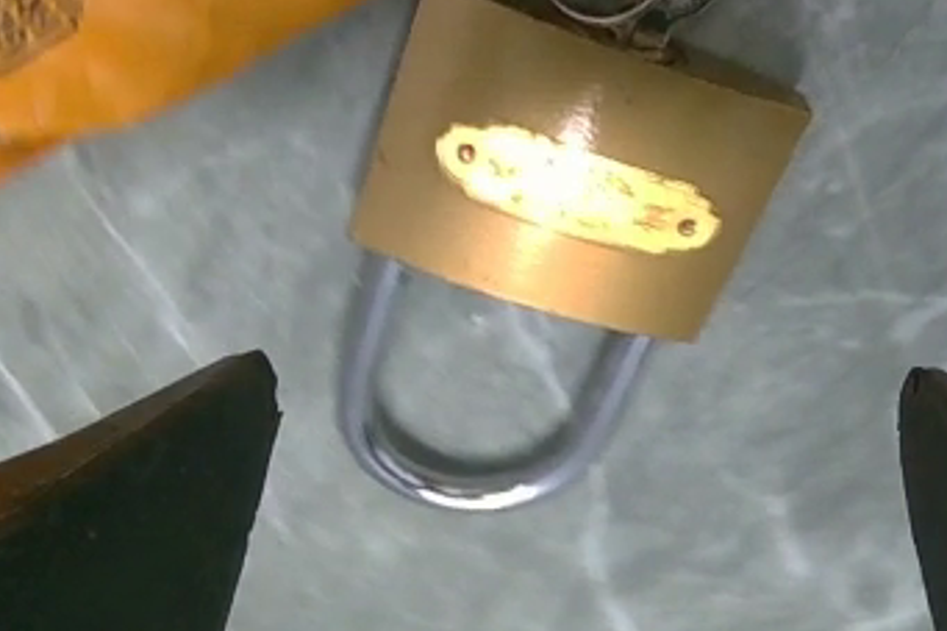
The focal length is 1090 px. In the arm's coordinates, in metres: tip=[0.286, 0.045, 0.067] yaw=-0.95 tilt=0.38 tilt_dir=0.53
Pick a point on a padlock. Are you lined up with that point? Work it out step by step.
Padlock: pixel (567, 173)
Spot straight below the gripper: (589, 239)
Offset right in the image ≈ -0.003 m
Offset up in the image ≈ 0.012 m
Image right, in the arm's axes = (cos(yaw), sin(yaw)) = (cos(-0.95), sin(-0.95)) = (0.582, -0.813)
Image up, in the arm's axes = (-sin(yaw), cos(yaw)) = (0.813, 0.582)
Move = offset right * image right + offset up * image up = -0.003 * (0.582, -0.813) + 0.012 * (0.813, 0.582) = (0.008, 0.009) m
Target = tip + move = (0.286, 0.045) + (0.008, 0.009) = (0.294, 0.054) m
Distance to move = sqrt(0.008^2 + 0.009^2) = 0.012 m
Lined up (within 0.02 m)? 0.012 < 0.02, so yes
